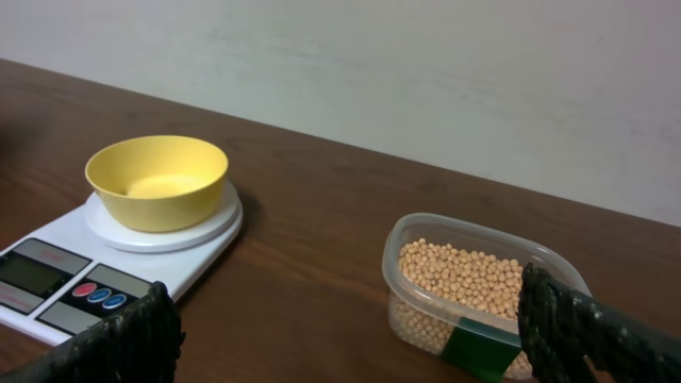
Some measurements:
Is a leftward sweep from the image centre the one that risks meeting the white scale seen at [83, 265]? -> yes
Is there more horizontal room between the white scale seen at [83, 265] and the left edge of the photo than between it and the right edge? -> no
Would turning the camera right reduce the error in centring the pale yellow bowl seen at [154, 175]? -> no
